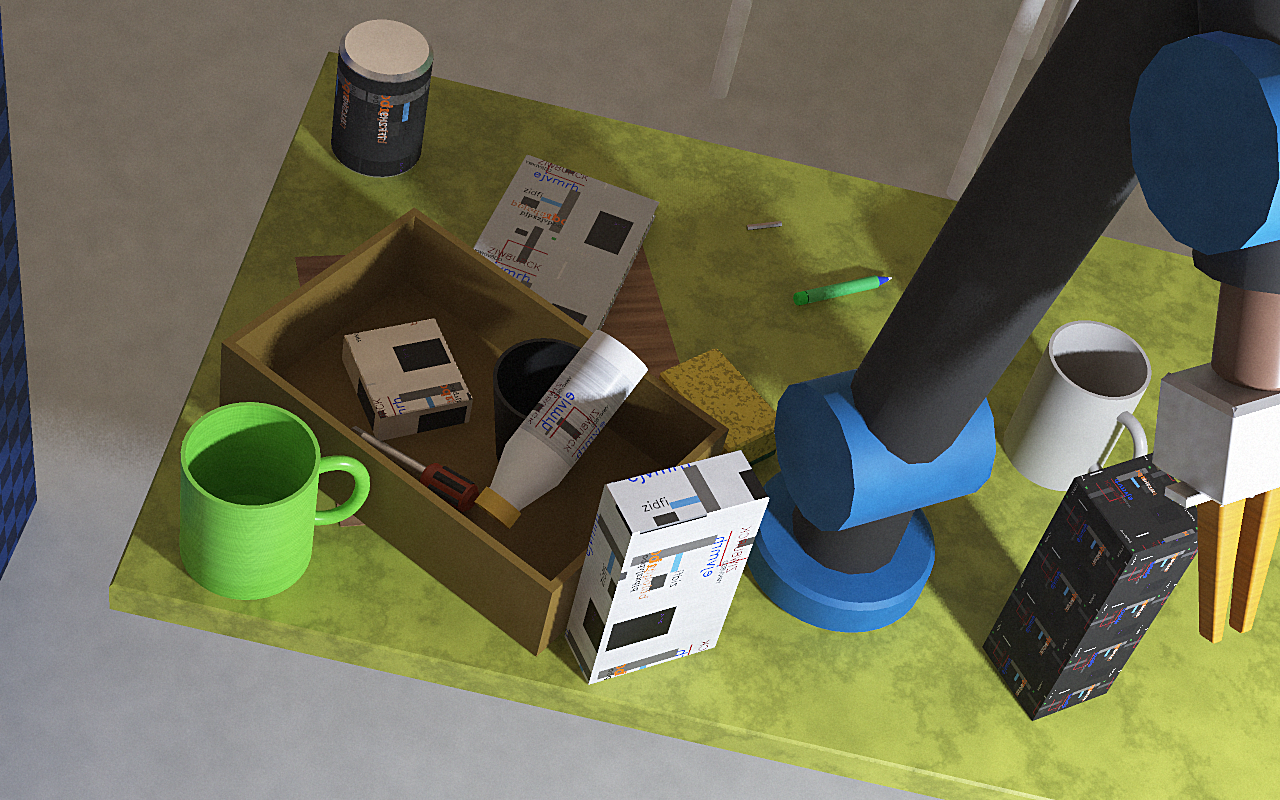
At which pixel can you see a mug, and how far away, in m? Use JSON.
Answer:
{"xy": [250, 474], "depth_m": 1.393}

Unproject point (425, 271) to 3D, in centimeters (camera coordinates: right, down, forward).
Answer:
(-16.4, -9.8, 154.6)

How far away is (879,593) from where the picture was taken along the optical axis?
4.635 ft

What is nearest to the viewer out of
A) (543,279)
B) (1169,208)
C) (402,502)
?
(1169,208)

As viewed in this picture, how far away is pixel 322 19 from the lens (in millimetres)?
2930

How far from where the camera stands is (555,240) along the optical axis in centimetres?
160.9

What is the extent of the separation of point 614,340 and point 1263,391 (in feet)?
1.598

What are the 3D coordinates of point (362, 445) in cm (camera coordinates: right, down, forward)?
(-18.8, 3.1, 136.4)

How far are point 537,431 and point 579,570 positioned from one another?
97 millimetres

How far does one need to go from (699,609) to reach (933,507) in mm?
257

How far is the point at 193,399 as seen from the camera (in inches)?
57.53

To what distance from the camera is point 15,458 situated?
2163mm

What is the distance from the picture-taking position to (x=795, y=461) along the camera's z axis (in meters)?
1.371

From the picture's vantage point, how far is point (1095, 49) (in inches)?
40.08

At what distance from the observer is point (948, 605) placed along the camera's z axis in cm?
146.1

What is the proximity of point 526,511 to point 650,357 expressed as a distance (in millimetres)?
190

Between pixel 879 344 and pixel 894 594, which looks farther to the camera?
pixel 894 594

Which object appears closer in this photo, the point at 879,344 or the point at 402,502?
the point at 879,344
